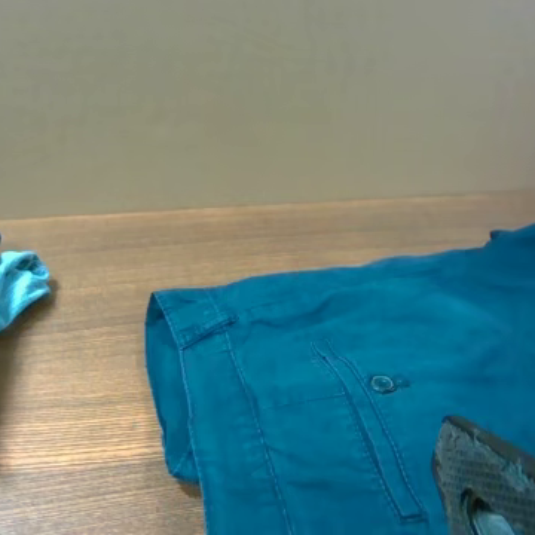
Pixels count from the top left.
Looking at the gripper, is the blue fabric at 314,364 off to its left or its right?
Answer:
Confirmed: right.
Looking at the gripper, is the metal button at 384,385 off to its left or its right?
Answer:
Confirmed: right.
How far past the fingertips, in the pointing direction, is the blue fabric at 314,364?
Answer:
6.9 in in the pointing direction.
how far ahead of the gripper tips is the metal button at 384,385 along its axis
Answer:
It's 5.8 in.
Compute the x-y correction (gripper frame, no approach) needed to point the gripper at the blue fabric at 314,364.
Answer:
To line the gripper up with the blue fabric at 314,364 in its own frame, it should move 2.7 in to the right and 4.6 in down.
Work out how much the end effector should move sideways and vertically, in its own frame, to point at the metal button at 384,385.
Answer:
Go 4.1 in to the right and 4.3 in down.
